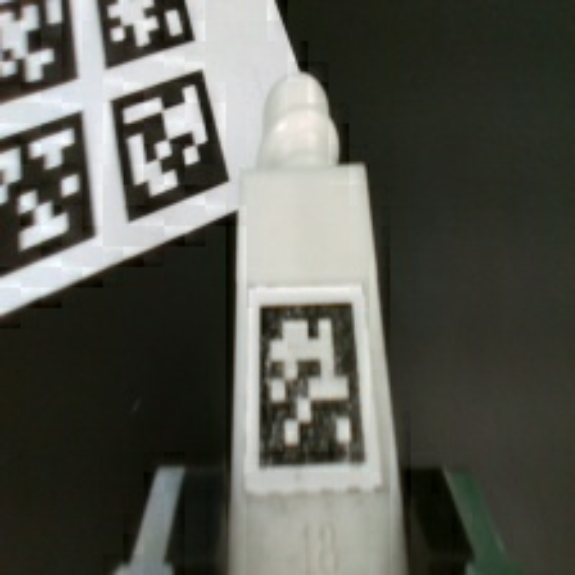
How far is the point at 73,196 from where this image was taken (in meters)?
0.190

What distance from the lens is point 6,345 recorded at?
163 mm

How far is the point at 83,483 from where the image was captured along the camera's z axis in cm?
14.8

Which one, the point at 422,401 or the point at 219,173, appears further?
the point at 219,173

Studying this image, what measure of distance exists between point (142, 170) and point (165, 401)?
0.238ft

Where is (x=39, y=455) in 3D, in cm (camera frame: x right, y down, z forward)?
(-9.3, 3.6, 15.0)

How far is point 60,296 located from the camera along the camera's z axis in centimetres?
17.2

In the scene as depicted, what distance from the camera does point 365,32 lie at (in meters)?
0.249

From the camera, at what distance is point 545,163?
0.729 feet

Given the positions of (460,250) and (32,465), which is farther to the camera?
(460,250)

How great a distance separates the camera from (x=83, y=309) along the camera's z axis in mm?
171

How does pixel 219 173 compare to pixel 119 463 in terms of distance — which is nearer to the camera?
pixel 119 463

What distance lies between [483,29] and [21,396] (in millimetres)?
274

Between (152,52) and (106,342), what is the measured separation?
0.105m

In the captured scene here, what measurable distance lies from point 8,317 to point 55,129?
62 millimetres

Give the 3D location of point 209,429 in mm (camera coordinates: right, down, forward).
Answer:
(-32, 32, 158)

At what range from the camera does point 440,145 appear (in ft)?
0.724

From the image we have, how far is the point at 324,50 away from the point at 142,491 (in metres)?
0.169

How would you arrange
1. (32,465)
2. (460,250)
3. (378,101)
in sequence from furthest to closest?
(378,101), (460,250), (32,465)

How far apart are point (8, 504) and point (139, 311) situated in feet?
0.195

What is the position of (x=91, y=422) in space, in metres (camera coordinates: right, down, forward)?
(-0.077, 0.030, 0.156)

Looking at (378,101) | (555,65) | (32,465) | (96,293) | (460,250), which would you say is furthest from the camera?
(555,65)

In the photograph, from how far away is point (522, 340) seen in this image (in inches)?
7.21
